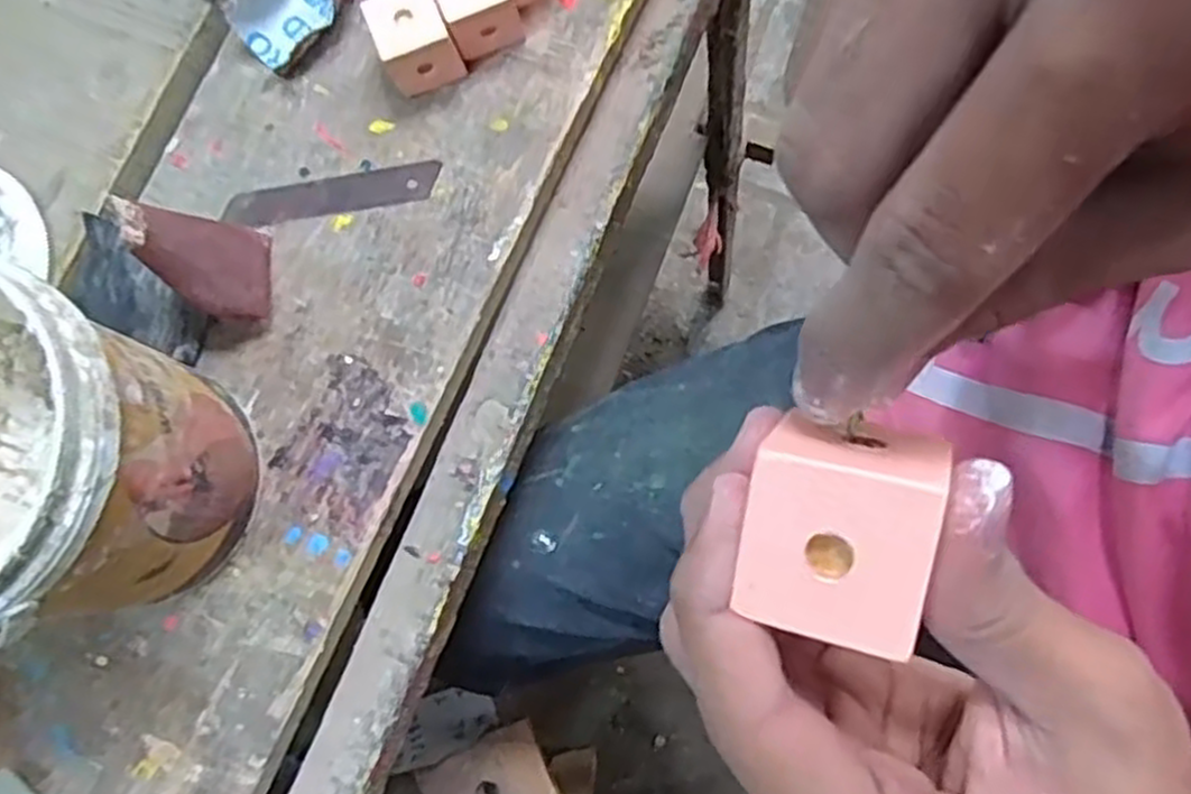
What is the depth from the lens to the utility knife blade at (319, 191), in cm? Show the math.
Edges: (222, 214), (437, 179)
Actual size across the line of sight ≈ 10.0 cm
Size in pixels = sqrt((437 - 222)^2 + (214 - 179)^2) = 218 px
Focal length ≈ 850 px
Distance = focal length * actual size / size in pixels = 850 * 10.0 / 218 = 39.0 cm
